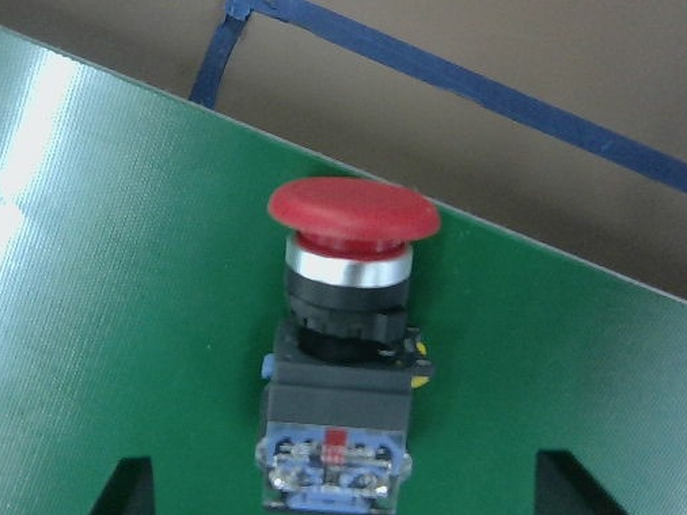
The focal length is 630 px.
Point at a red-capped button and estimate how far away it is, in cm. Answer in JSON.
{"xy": [342, 218], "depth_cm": 14.4}
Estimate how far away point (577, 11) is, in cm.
22.7
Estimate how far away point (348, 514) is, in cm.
16.3
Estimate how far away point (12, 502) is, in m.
0.180
